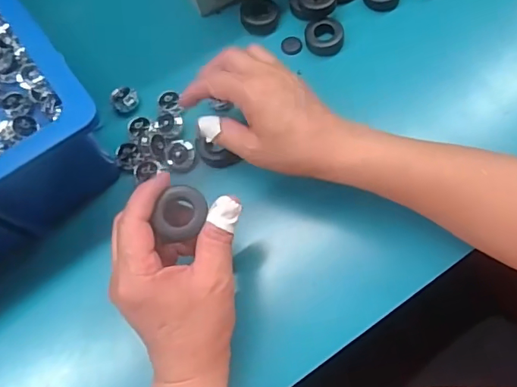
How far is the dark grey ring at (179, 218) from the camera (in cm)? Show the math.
Opposite edges: (179, 185), (179, 242)
Physical size ≈ 4.0 cm
Apparent size = 242 − 185 = 57 px
Focal length ≈ 480 px
Distance = focal length × physical size / apparent size = 480 × 4.0 / 57 = 33.7 cm
